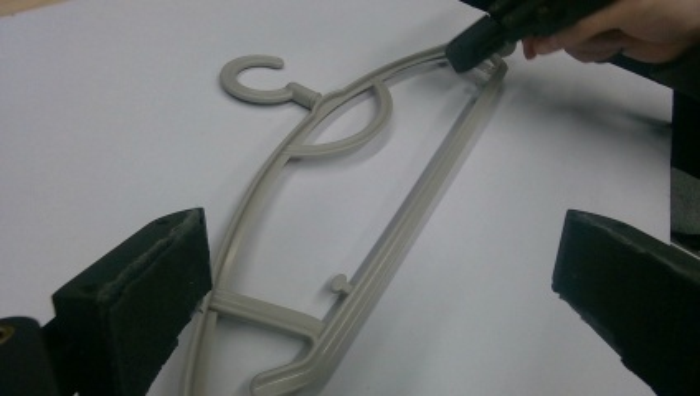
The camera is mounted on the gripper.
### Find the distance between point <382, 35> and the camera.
36.4 centimetres

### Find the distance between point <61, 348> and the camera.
5.6 centimetres

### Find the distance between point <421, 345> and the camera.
17.6 centimetres

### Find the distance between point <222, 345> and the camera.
16.0 centimetres

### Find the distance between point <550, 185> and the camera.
26.5 centimetres

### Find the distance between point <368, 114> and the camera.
28.1 centimetres

